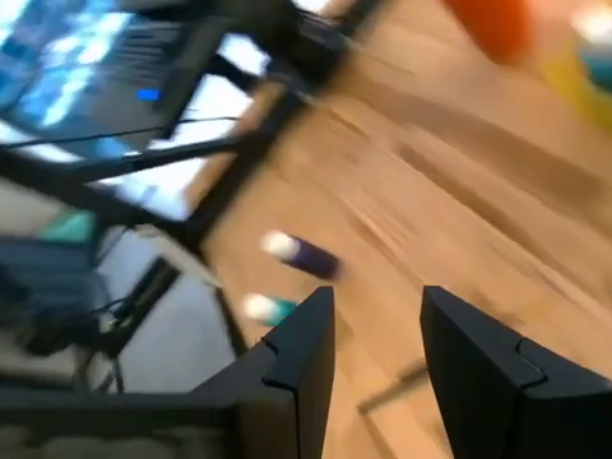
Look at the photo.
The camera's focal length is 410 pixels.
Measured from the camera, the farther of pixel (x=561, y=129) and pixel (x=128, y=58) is pixel (x=128, y=58).
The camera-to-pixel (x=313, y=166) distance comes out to 606mm.
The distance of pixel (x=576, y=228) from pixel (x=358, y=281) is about 228mm.
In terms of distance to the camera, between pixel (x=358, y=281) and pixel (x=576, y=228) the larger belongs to pixel (x=358, y=281).
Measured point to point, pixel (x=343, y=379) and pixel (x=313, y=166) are 304mm apart.
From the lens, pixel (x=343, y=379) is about 436mm away.
